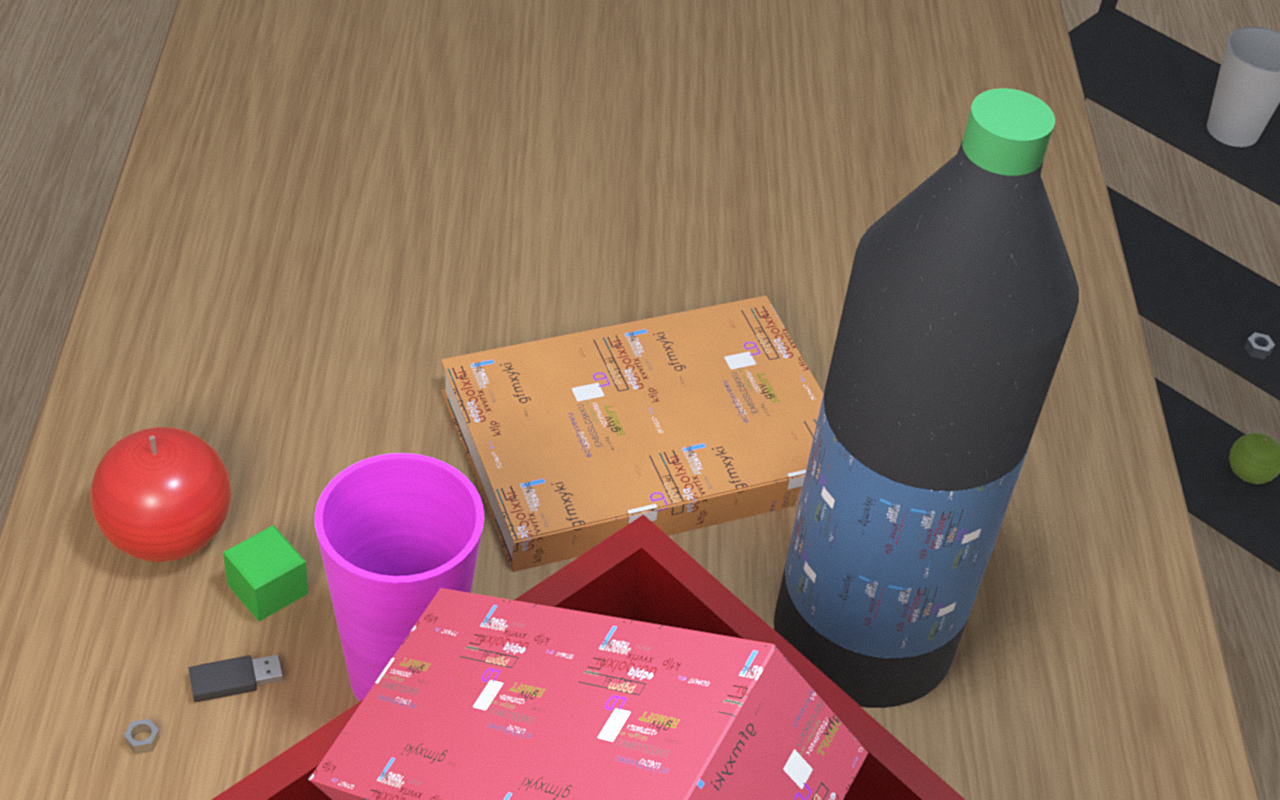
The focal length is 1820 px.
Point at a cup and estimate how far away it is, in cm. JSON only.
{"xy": [393, 538], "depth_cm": 80.6}
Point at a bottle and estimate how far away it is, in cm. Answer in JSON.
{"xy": [929, 410], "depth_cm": 70.1}
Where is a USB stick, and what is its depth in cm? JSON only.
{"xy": [233, 676], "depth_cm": 81.9}
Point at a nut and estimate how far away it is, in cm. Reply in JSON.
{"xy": [138, 729], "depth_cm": 80.1}
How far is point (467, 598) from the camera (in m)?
0.705
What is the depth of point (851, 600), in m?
0.794
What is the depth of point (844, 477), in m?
0.752
